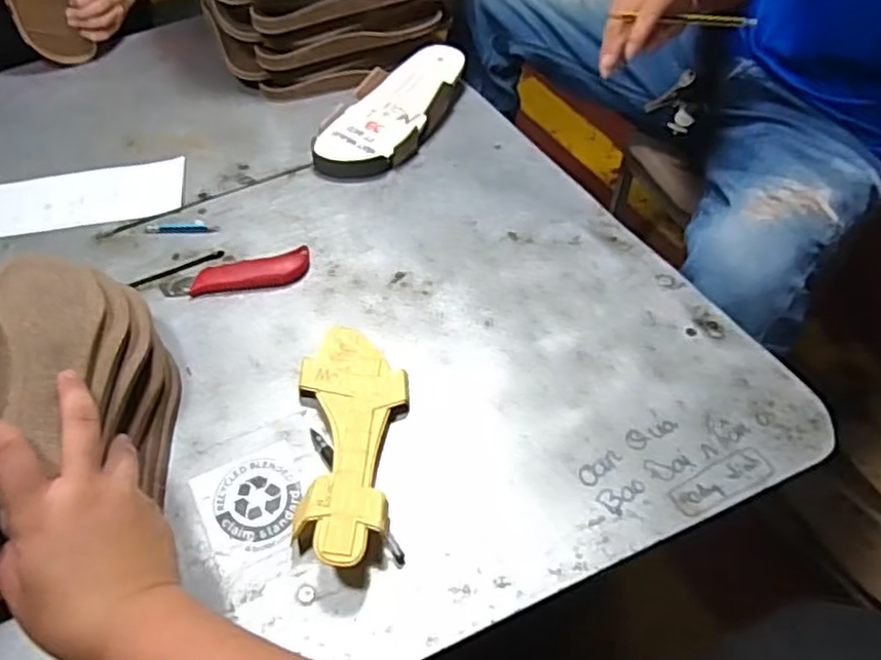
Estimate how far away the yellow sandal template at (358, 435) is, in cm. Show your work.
Edge pixels: (356, 330), (344, 569)
Actual size ≈ 19.8 cm
Size in the image = √((356 − 344)² + (569 − 330)²) = 239 px
Focal length ≈ 700 px
Depth = focal length × actual size ÷ size in the image = 700 × 19.8 ÷ 239 = 58.0 cm
